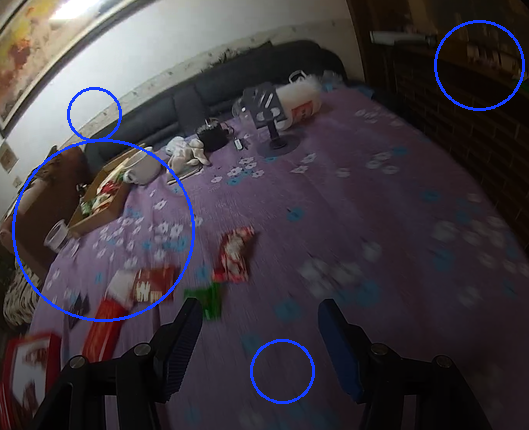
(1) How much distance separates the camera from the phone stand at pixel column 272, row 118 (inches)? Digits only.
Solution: 15.7
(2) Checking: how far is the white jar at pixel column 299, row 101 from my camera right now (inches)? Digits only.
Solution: 16.8
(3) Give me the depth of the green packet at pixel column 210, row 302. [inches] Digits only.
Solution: 9.1
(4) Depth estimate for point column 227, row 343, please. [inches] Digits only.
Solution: 8.0
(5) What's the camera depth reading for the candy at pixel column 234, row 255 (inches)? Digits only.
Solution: 10.1
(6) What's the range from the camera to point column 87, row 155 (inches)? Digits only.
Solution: 52.6
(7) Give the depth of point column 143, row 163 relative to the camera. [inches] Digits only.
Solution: 19.2
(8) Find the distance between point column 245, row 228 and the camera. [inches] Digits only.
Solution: 11.4
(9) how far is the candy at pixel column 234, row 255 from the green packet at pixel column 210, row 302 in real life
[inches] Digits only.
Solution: 2.3
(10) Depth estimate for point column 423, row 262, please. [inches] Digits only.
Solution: 7.4
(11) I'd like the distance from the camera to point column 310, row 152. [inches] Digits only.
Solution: 15.2
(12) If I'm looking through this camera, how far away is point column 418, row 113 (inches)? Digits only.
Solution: 35.9
